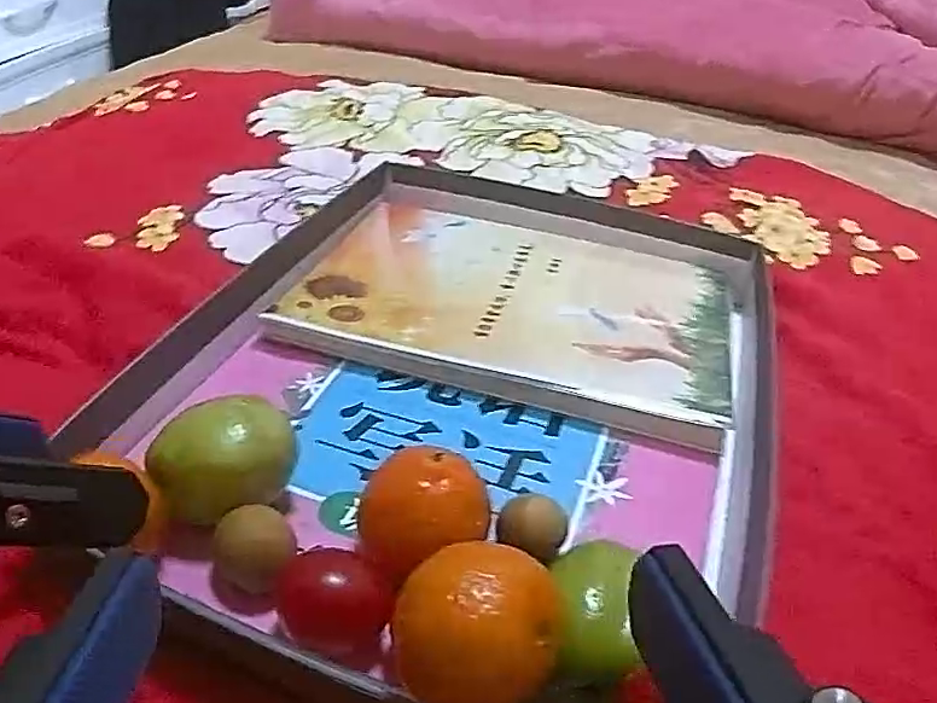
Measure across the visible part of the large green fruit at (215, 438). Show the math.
Real size ≈ 3.5 cm
Edges: (202, 402), (240, 505)
Apparent size = √((240 - 202)² + (505 - 402)²) = 110 px
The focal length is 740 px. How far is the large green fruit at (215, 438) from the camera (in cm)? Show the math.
Depth = focal length · real size / apparent size = 740 · 3.5 / 110 = 23.5 cm
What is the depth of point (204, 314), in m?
0.302
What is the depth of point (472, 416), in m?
0.289
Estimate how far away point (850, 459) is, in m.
0.263
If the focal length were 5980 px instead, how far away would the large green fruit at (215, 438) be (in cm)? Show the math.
Depth = focal length · real size / apparent size = 5980 · 3.5 / 110 = 190.3 cm
